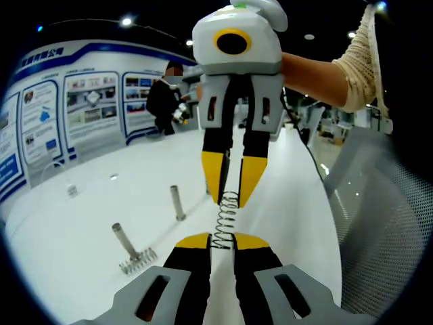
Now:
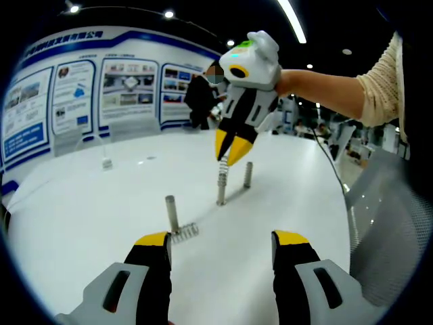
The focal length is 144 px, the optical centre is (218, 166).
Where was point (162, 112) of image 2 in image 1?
[126, 123]
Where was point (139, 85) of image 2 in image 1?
[101, 99]
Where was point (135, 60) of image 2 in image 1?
[95, 73]
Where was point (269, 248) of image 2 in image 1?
hidden
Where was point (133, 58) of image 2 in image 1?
[93, 72]
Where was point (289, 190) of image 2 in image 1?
[260, 188]
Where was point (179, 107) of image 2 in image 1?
[143, 115]
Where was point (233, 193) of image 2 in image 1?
[195, 204]
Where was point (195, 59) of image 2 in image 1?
[154, 64]
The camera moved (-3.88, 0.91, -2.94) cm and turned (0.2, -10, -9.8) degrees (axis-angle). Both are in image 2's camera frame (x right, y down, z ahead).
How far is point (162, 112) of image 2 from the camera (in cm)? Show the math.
In image 1: (126, 123)
Lens distortion: too large to triangulate
Depth by eye: about 208.4 cm
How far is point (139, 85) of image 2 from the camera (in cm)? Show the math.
In image 1: (101, 99)
Lens distortion: too large to triangulate
Depth by eye: about 163.8 cm
